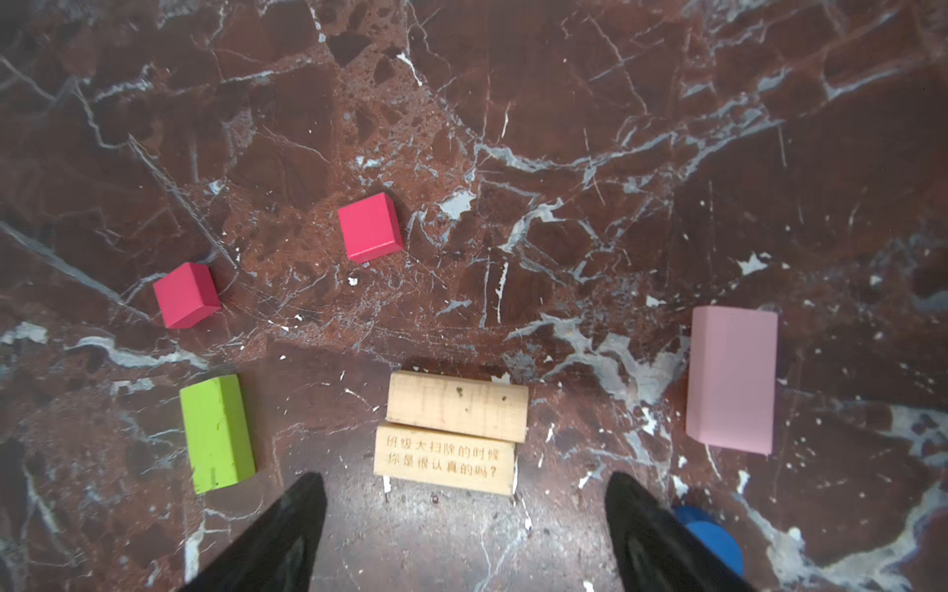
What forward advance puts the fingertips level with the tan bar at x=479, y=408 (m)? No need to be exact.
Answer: The tan bar at x=479, y=408: 0.07 m.
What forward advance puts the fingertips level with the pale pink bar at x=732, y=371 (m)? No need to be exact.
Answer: The pale pink bar at x=732, y=371: 0.06 m.
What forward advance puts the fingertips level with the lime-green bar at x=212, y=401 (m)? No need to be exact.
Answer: The lime-green bar at x=212, y=401: 0.09 m.
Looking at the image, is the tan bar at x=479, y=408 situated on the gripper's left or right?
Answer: Right for the tan bar at x=479, y=408.
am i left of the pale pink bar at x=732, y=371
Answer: Yes.
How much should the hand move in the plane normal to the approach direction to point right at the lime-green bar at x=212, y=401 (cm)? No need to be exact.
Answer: It's 15 cm to the left and 6 cm down.
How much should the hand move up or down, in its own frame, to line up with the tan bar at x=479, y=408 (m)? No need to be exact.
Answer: In the gripper frame, the vertical correction needed to align with the tan bar at x=479, y=408 is 0.04 m down.
